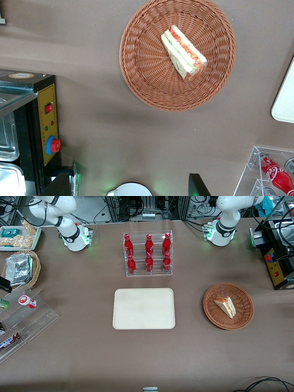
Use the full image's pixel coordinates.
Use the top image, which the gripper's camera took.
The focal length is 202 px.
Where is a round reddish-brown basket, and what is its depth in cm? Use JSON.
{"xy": [145, 73], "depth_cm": 57.1}
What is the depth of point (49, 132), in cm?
58.5
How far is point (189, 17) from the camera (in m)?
0.514
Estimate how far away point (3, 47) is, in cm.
57.3
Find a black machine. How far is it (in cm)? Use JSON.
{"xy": [45, 119], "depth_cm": 55.6}
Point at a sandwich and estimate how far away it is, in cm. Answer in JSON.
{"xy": [183, 55], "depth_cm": 46.0}
